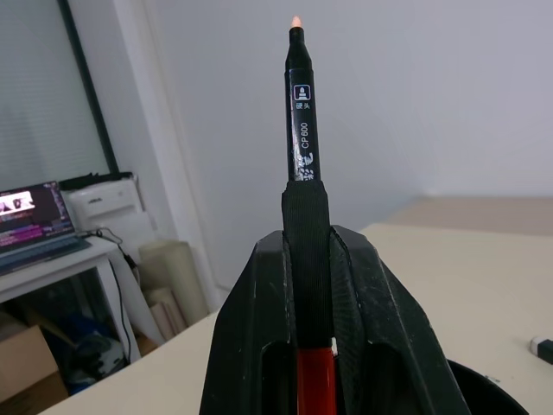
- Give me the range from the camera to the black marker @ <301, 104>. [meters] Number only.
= 0.108
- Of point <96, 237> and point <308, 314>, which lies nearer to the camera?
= point <308, 314>
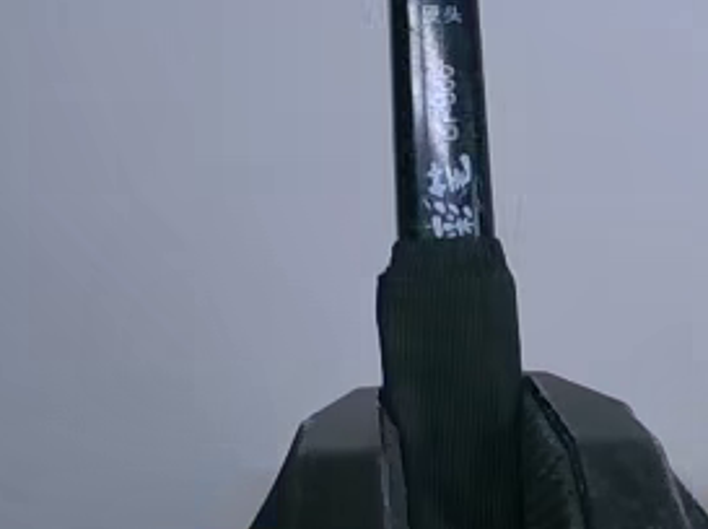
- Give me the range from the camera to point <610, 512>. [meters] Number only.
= 0.071
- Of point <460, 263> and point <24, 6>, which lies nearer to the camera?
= point <460, 263>
